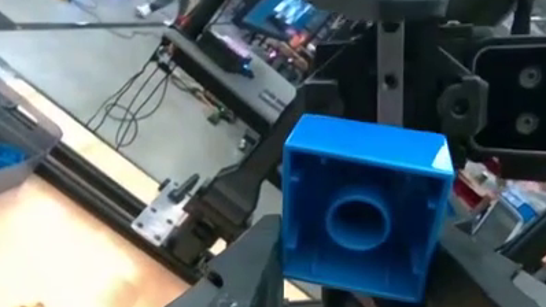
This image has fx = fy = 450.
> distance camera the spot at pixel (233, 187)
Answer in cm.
62.7 centimeters
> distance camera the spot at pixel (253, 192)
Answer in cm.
62.6 centimeters
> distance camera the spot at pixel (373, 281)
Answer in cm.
9.2 centimeters
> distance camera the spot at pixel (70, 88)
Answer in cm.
266.0 centimeters
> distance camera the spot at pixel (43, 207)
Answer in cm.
57.5 centimeters
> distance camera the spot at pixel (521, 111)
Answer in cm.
17.6 centimeters
